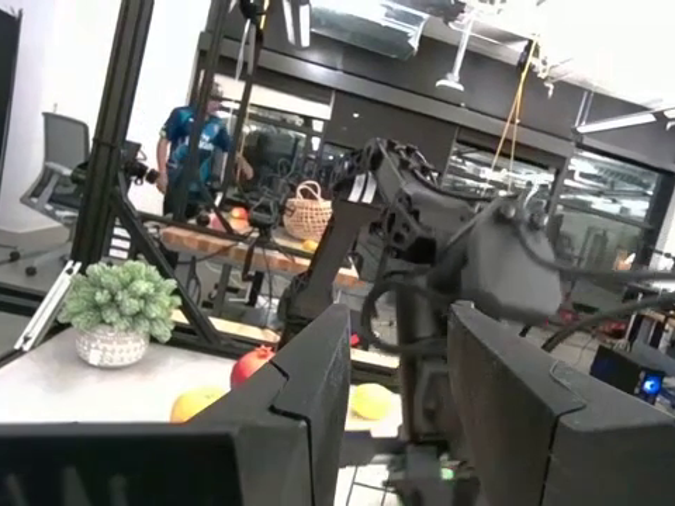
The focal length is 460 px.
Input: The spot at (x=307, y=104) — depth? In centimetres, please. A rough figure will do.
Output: Depth: 464cm.
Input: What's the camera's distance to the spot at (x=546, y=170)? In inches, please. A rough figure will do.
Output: The depth is 183in.
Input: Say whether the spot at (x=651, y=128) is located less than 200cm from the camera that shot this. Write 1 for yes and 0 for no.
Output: 0
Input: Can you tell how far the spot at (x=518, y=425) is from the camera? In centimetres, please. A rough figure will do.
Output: 7cm.
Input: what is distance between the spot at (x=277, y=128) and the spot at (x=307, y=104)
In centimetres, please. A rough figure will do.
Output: About 40cm.
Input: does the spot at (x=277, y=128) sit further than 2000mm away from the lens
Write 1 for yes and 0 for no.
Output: 1
